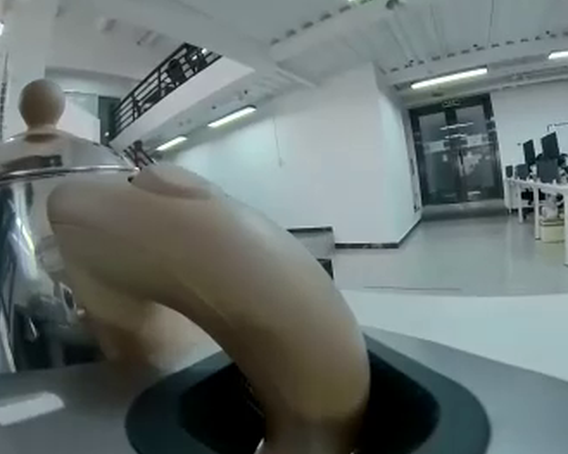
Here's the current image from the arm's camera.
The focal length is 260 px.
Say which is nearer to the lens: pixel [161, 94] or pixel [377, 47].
pixel [377, 47]
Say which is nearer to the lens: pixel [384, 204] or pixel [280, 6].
pixel [280, 6]
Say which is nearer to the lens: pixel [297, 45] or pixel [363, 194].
pixel [297, 45]
